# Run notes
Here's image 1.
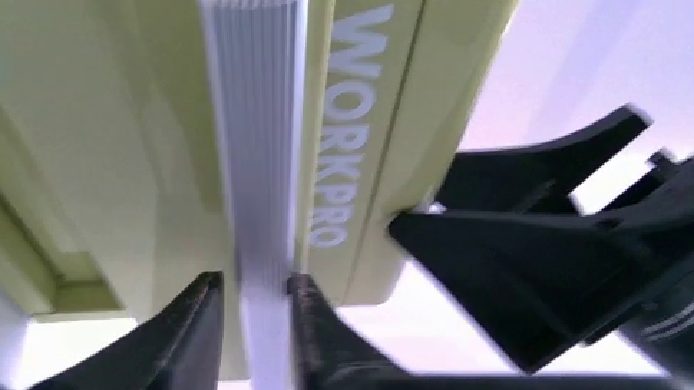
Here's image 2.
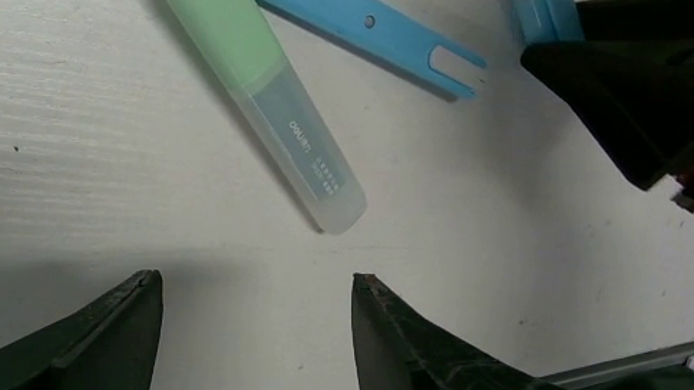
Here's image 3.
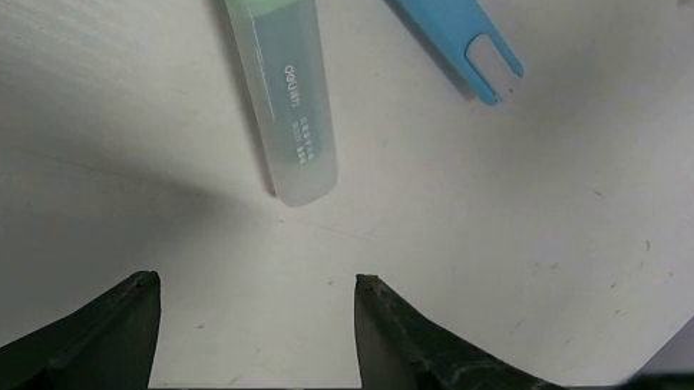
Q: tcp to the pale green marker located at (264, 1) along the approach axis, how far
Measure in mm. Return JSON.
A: {"result_mm": 49}
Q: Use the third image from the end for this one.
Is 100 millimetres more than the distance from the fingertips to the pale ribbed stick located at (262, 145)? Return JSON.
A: {"result": true}
